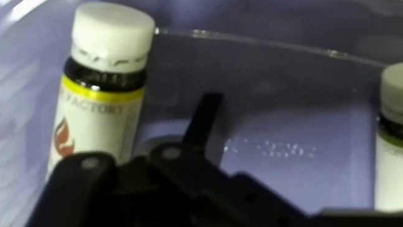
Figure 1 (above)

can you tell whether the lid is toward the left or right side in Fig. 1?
left
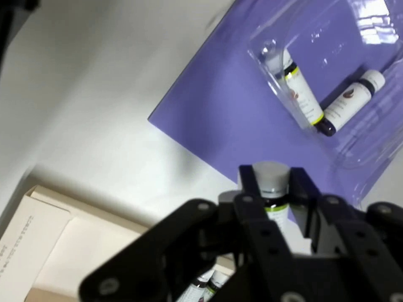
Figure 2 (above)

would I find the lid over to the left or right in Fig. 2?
right
